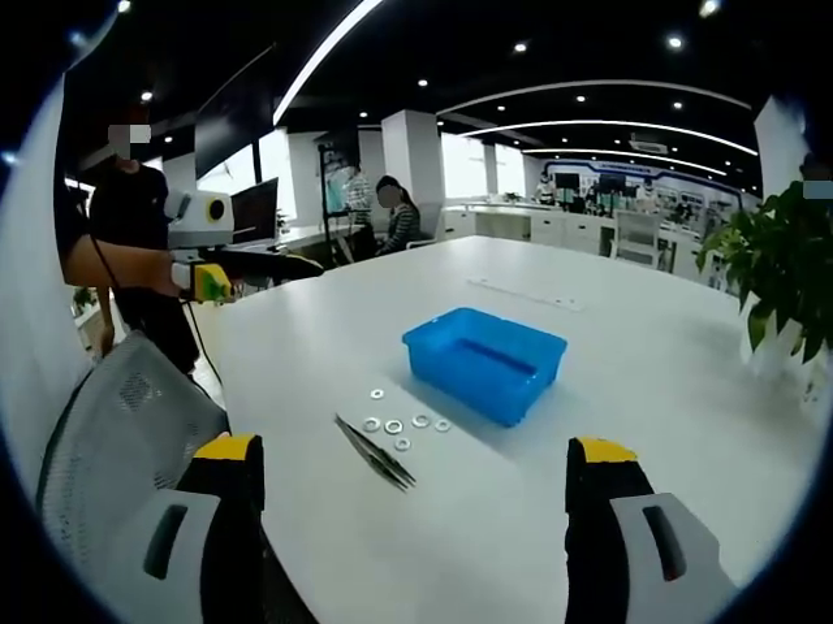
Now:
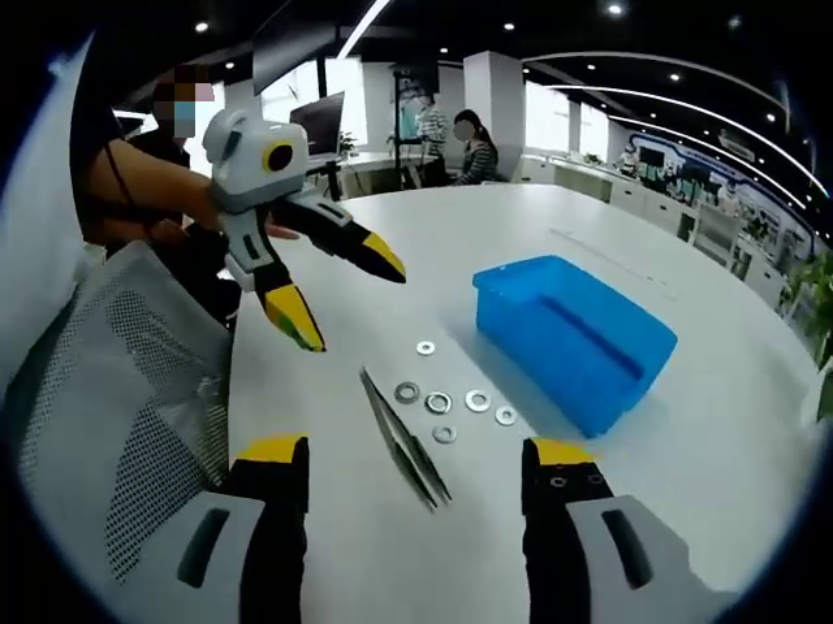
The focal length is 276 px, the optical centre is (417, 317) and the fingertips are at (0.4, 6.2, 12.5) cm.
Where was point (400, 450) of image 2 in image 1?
[373, 459]
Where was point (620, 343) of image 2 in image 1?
[522, 358]
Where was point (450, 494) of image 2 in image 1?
[415, 479]
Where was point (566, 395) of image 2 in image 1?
[482, 403]
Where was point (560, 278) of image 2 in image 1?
[469, 323]
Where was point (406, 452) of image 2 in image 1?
[378, 459]
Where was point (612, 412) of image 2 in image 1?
[520, 406]
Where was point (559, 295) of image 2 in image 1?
[470, 336]
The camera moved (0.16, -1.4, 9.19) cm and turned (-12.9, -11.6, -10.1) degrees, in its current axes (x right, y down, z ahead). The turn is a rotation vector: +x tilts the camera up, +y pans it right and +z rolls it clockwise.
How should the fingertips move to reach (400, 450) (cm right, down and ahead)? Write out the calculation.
Same point in image 1: (373, 459)
Lens distortion: too large to triangulate
Depth ≈ 16.3 cm
Right of the camera ≈ -1.1 cm
Down from the camera ≈ 8.6 cm
From the fingertips = (right, down, depth) - fingertips = (-1.1, 8.6, 16.3) - (0.4, 6.2, 12.5) = (-1.5, 2.4, 3.8) cm
If I closed now, would that point be between the fingertips? no
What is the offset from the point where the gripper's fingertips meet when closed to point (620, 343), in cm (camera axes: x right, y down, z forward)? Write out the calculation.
Same point in image 1: (522, 358)
Lens distortion: too large to triangulate
Depth ≈ 21.5 cm
Right of the camera ≈ 19.7 cm
Down from the camera ≈ 2.6 cm
From the fingertips = (right, down, depth) - fingertips = (19.7, 2.6, 21.5) - (0.4, 6.2, 12.5) = (19.3, -3.6, 9.0) cm
If I closed now, would that point be between the fingertips? no
